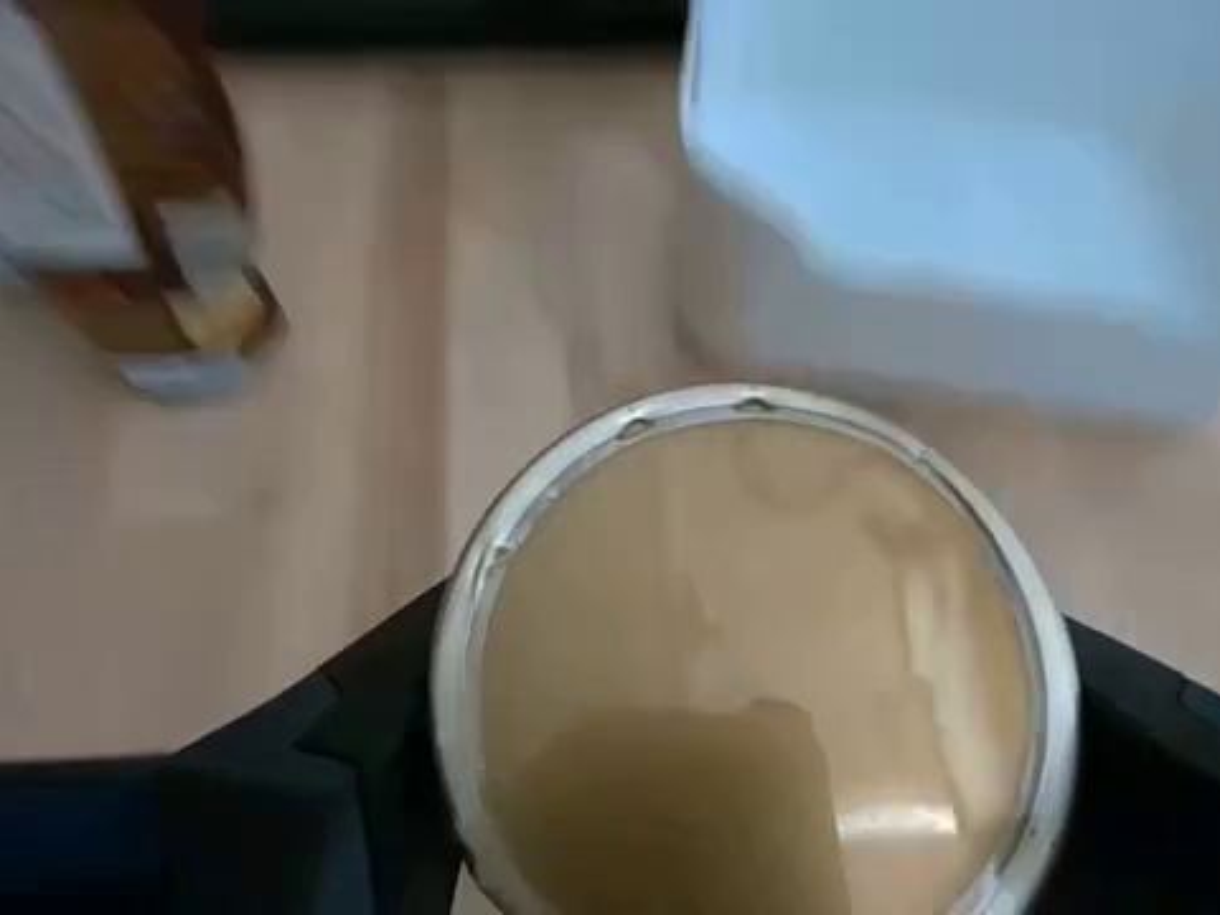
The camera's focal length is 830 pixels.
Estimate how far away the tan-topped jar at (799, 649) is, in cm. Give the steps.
Real span ≈ 5.6 cm
Edge pixels: (433, 649), (1071, 649)
Span in pixels = 1071 - 433 = 638 px
Depth = focal length * real span / span in pixels = 830 * 5.6 / 638 = 7.3 cm
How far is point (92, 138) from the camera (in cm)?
18.3
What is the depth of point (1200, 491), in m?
0.253
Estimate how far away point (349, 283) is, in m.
0.263
